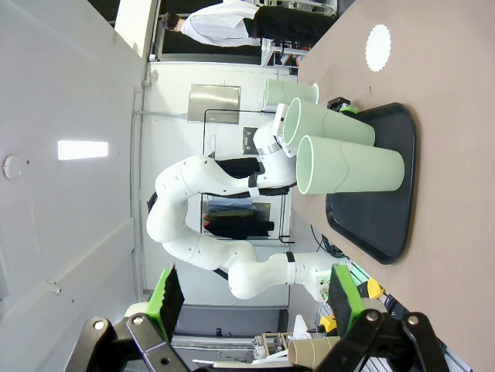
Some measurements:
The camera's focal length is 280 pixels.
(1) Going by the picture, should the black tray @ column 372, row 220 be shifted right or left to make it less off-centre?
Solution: left
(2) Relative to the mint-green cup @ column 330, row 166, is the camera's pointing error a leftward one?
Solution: yes
